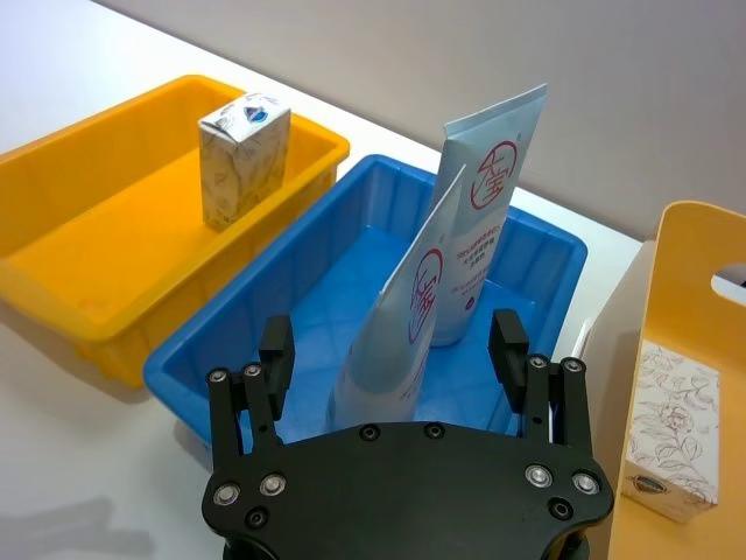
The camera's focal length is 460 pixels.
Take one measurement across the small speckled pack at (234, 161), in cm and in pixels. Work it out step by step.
True span ≈ 6.7 cm
Edges: (199, 163), (286, 160)
Span in the image = √((286 - 199)² + (163 - 160)²) = 87 px
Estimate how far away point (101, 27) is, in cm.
57.8
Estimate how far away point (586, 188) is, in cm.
44.6
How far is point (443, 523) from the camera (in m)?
0.098
